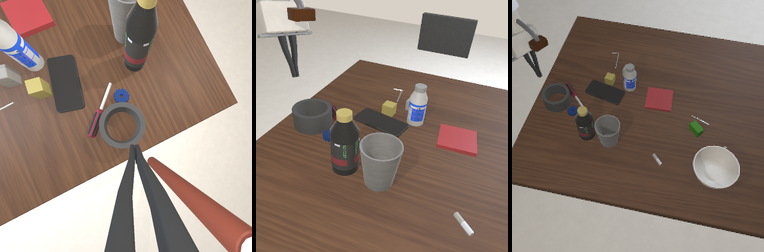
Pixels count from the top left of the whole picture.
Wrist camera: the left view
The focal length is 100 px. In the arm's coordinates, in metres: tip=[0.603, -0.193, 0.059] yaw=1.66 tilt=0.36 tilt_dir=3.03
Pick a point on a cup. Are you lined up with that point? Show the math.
Cup: pixel (120, 16)
Going straight down, the gripper lands at: (129, 143)
Offset right in the picture ≈ -0.022 m
Offset up in the picture ≈ 0.258 m
Picture right, in the arm's axes = (cos(yaw), sin(yaw)) = (cos(1.66), sin(1.66)) = (-0.089, 0.996)
Picture up, in the arm's axes = (-sin(yaw), cos(yaw)) = (-0.996, -0.089)
Move = offset right × picture right + offset up × picture up = -0.022 × (-0.089, 0.996) + 0.258 × (-0.996, -0.089) = (-0.255, -0.045) m
New position = tip + move = (0.603, -0.193) + (-0.255, -0.045) = (0.348, -0.238) m
Distance to move = √((-0.255)² + (-0.045)²) = 0.259 m
Lined up (within 0.02 m)? 0.259 ≥ 0.02, so no
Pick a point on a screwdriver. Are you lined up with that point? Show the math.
Screwdriver: pixel (97, 115)
Going straight down, the gripper lands at: (129, 143)
Offset right in the picture ≈ -0.071 m
Offset up in the picture ≈ 0.063 m
Picture right, in the arm's axes = (cos(yaw), sin(yaw)) = (cos(1.66), sin(1.66)) = (-0.089, 0.996)
Picture up, in the arm's axes = (-sin(yaw), cos(yaw)) = (-0.996, -0.089)
Move = offset right × picture right + offset up × picture up = -0.071 × (-0.089, 0.996) + 0.063 × (-0.996, -0.089) = (-0.056, -0.076) m
New position = tip + move = (0.603, -0.193) + (-0.056, -0.076) = (0.547, -0.269) m
Distance to move = √((-0.056)² + (-0.076)²) = 0.094 m
Lined up (within 0.02 m)? 0.094 ≥ 0.02, so no
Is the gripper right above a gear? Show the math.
Gear: pixel (120, 93)
Going straight down, the gripper lands at: (129, 143)
Offset right in the picture ≈ -0.018 m
Offset up in the picture ≈ 0.120 m
Picture right, in the arm's axes = (cos(yaw), sin(yaw)) = (cos(1.66), sin(1.66)) = (-0.089, 0.996)
Picture up, in the arm's axes = (-sin(yaw), cos(yaw)) = (-0.996, -0.089)
Move = offset right × picture right + offset up × picture up = -0.018 × (-0.089, 0.996) + 0.120 × (-0.996, -0.089) = (-0.118, -0.029) m
New position = tip + move = (0.603, -0.193) + (-0.118, -0.029) = (0.485, -0.222) m
Distance to move = √((-0.118)² + (-0.029)²) = 0.122 m
Lined up (within 0.02 m)? 0.122 ≥ 0.02, so no
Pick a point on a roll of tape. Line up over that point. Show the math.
Roll of tape: pixel (125, 109)
Going straight down, the gripper lands at: (129, 143)
Offset right in the picture ≈ -0.006 m
Offset up in the picture ≈ 0.076 m
Picture right, in the arm's axes = (cos(yaw), sin(yaw)) = (cos(1.66), sin(1.66)) = (-0.089, 0.996)
Picture up, in the arm's axes = (-sin(yaw), cos(yaw)) = (-0.996, -0.089)
Move = offset right × picture right + offset up × picture up = -0.006 × (-0.089, 0.996) + 0.076 × (-0.996, -0.089) = (-0.075, -0.013) m
New position = tip + move = (0.603, -0.193) + (-0.075, -0.013) = (0.528, -0.206) m
Distance to move = √((-0.075)² + (-0.013)²) = 0.076 m
Already lined up (within 0.02 m)? 0.076 ≥ 0.02, so no
